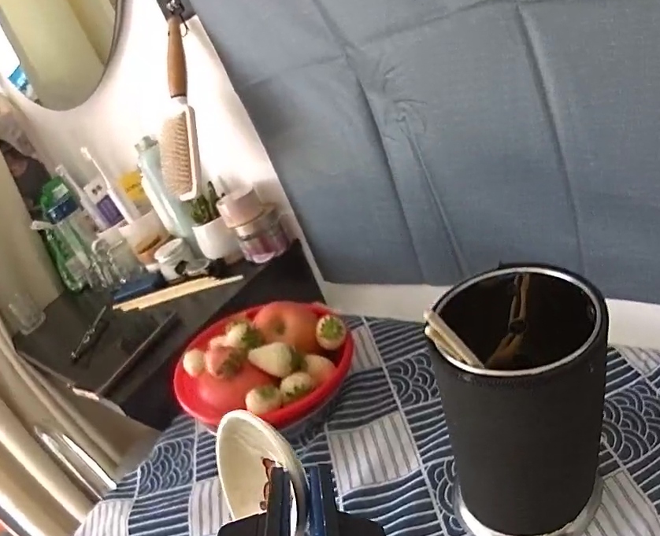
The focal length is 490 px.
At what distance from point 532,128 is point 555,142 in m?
0.03

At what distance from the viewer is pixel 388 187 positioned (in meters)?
0.56

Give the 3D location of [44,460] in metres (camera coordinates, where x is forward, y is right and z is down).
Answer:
(0.885, -0.640, 0.410)

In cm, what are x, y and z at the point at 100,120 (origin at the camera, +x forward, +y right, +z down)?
(80.3, -41.2, -29.2)

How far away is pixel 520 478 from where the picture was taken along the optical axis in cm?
24.5

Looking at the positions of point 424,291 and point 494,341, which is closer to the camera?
point 494,341

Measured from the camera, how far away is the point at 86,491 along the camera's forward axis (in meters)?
0.96

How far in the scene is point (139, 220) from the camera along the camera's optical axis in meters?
0.81

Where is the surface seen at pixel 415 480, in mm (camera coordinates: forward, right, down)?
(356, 71, 166)

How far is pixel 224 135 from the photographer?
672mm

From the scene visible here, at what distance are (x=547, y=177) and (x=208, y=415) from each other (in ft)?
1.28

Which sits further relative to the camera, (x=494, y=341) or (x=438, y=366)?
(x=494, y=341)

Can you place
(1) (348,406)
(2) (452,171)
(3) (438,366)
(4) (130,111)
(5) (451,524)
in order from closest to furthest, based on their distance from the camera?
(3) (438,366)
(5) (451,524)
(1) (348,406)
(2) (452,171)
(4) (130,111)

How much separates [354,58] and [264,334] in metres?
0.30

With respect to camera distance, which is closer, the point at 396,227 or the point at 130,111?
the point at 396,227

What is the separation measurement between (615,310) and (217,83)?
21.98 inches

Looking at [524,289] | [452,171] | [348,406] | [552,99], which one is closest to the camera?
[524,289]

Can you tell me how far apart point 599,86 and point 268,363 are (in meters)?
0.39

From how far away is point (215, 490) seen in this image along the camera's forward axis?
415 mm

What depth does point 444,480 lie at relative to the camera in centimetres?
34.9

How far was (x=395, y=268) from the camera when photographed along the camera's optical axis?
62.8 cm

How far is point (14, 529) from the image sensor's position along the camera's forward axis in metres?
0.89

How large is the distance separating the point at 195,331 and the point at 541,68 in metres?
0.48
